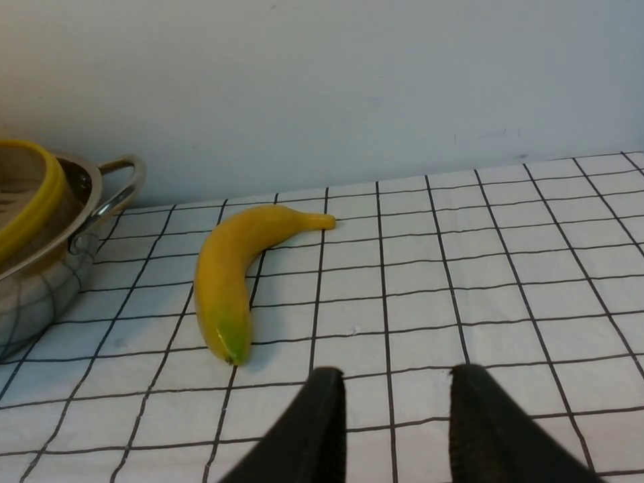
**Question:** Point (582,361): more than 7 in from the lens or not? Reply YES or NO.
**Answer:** YES.

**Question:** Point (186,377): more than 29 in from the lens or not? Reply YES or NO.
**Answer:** NO.

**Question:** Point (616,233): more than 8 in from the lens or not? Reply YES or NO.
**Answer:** YES.

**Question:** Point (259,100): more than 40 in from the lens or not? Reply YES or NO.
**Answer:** NO.

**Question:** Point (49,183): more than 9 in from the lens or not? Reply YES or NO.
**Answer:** YES.

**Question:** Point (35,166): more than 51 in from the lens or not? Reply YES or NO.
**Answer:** NO.

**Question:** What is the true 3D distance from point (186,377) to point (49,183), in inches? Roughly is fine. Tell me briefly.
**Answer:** Close to 7 in.

